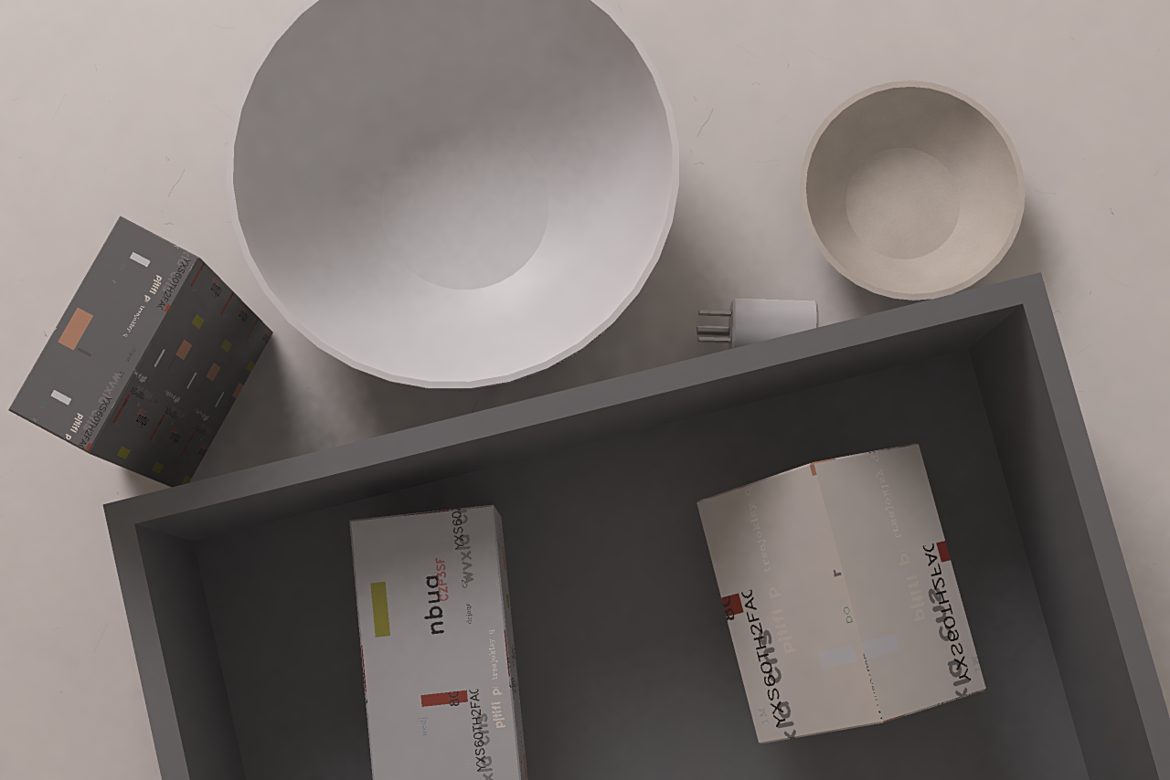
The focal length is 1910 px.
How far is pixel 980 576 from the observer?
2.933 ft

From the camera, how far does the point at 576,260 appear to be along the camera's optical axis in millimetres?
906

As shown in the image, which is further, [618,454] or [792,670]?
[618,454]

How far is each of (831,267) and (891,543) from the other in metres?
0.163

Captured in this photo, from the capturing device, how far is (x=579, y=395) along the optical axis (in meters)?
0.789

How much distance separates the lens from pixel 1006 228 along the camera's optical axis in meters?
0.892

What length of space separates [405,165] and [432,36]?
6.3cm

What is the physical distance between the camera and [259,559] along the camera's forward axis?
2.941 feet

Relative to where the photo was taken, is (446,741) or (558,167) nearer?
(446,741)

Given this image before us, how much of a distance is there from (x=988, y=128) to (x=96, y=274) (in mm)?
419

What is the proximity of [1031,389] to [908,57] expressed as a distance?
0.669ft

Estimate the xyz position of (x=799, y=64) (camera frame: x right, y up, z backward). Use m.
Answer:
(0.105, 0.159, -0.932)

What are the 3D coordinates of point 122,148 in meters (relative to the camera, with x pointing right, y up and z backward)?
(-0.225, 0.118, -0.928)

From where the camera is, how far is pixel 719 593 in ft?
2.931

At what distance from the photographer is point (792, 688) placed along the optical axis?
824 millimetres

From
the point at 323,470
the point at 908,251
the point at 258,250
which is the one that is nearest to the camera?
the point at 323,470

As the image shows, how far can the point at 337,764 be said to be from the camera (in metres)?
0.883
